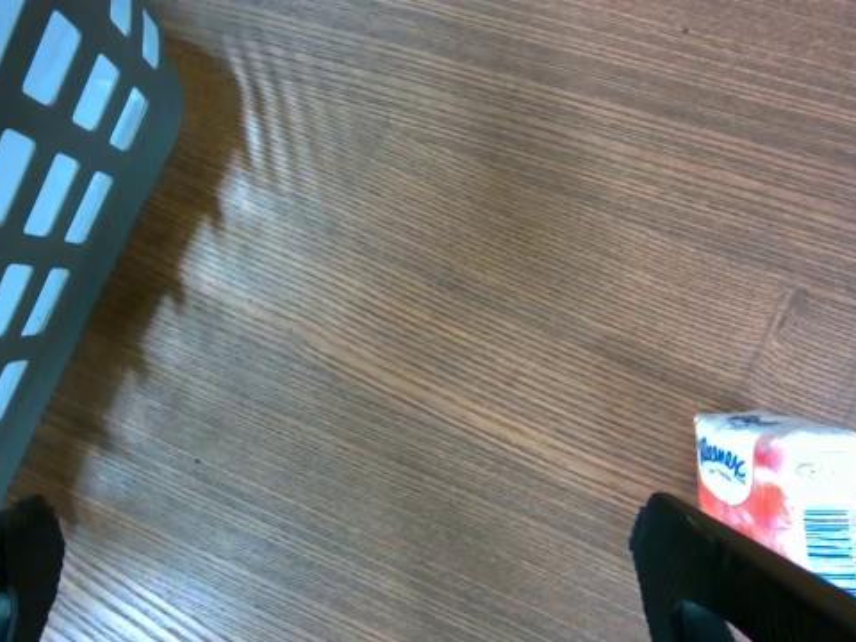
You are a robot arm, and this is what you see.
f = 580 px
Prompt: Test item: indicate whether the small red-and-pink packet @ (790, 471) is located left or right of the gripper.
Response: right

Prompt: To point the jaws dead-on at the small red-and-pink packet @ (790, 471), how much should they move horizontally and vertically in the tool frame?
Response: right by 12.6 cm; down by 3.7 cm

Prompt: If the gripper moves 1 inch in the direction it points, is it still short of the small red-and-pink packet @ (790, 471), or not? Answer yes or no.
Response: yes

